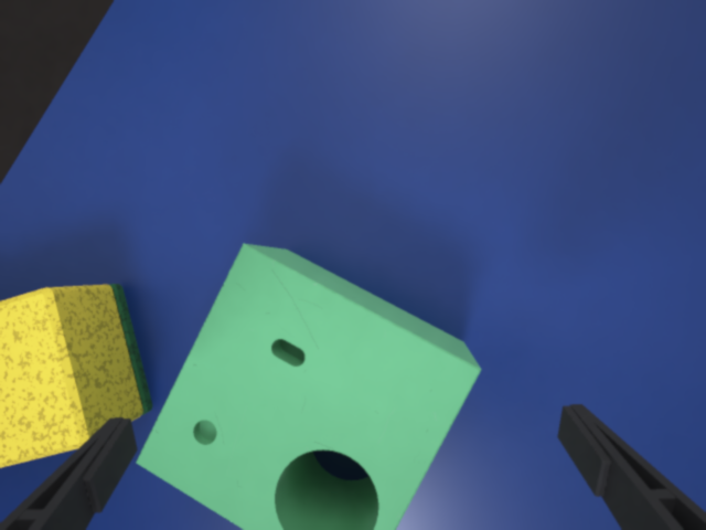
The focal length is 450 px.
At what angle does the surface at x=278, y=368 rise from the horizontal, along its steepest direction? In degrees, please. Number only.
0
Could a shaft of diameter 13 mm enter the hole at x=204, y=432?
no
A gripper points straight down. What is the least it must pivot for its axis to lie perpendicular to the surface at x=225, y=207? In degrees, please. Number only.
0
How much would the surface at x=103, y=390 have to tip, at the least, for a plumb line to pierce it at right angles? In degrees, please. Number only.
90
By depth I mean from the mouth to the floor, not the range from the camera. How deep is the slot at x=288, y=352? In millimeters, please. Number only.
9
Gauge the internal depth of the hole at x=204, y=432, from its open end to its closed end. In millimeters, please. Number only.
4
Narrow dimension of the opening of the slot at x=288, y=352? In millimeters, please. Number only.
6
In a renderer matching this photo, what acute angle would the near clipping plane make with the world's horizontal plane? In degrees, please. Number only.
8
